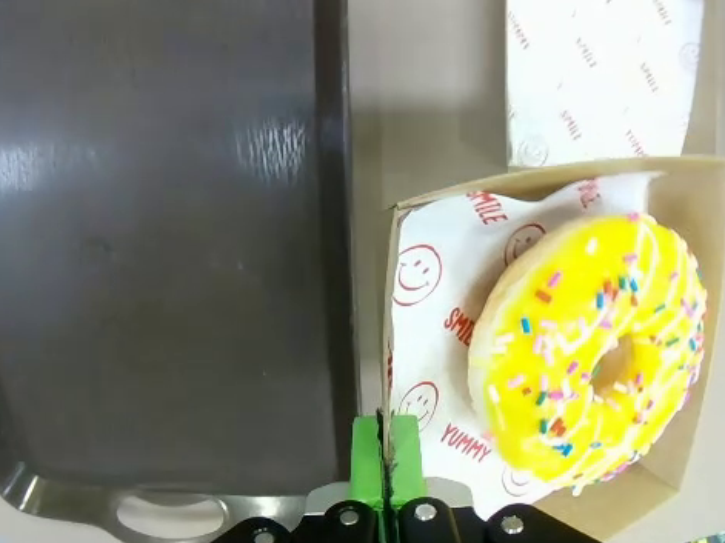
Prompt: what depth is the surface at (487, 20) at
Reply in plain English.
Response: The surface at (487, 20) sits 28.4 cm from the camera.

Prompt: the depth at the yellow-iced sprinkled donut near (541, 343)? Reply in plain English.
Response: From the viewpoint of this photo, the yellow-iced sprinkled donut near (541, 343) is 15.0 cm away.

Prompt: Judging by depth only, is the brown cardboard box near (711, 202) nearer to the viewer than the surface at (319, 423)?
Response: yes

